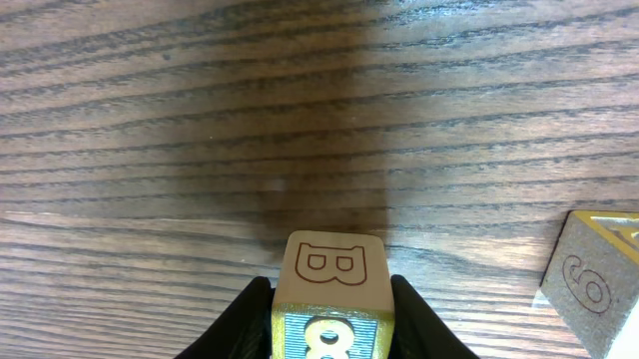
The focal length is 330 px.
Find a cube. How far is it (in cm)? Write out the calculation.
Location: (333, 305)
Edges: (275, 295), (391, 295)
Size in the image = 391 - 275 = 116 px
Real size ≈ 2.8 cm
Distance = focal length * real size / size in the image = 330 * 2.8 / 116 = 8.0 cm
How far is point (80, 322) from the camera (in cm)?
12.7
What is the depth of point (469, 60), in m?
0.079
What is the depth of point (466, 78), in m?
0.081
